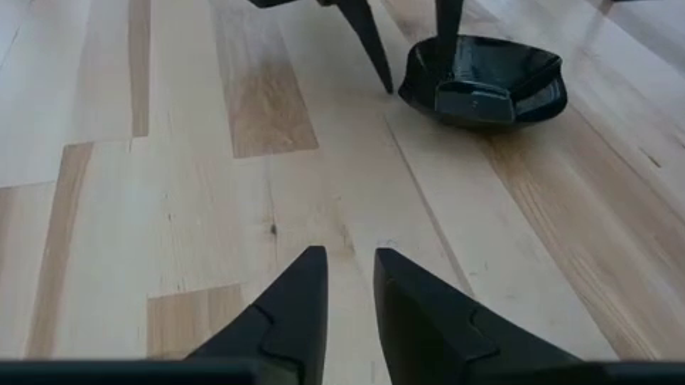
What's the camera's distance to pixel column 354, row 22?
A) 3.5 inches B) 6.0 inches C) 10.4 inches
C
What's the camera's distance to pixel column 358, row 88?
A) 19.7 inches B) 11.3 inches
B
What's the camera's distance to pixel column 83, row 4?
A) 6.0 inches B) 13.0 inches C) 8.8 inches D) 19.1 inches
B
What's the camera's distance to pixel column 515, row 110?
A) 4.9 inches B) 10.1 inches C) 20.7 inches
B
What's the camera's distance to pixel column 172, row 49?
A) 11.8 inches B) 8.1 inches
A
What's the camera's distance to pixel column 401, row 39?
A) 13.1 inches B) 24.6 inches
A
